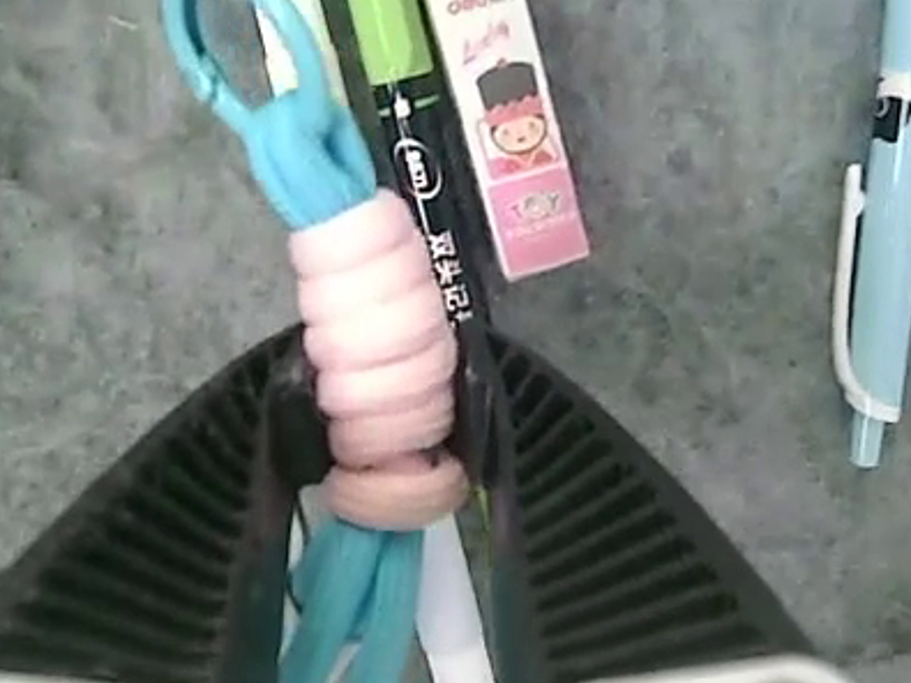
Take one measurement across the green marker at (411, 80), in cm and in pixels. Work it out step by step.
True size ≈ 1.2 cm
Edges: (373, 91), (437, 73)
Size in pixels = sqrt((437 - 373)^2 + (91 - 73)^2) = 66 px
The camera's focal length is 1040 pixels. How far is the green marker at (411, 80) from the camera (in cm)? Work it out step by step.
Distance = focal length * true size / size in pixels = 1040 * 1.2 / 66 = 18.9 cm
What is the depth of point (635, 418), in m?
0.20
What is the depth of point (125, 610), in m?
0.09
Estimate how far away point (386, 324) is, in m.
0.12
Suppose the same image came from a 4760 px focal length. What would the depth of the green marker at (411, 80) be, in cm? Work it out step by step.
Distance = focal length * true size / size in pixels = 4760 * 1.2 / 66 = 86.5 cm
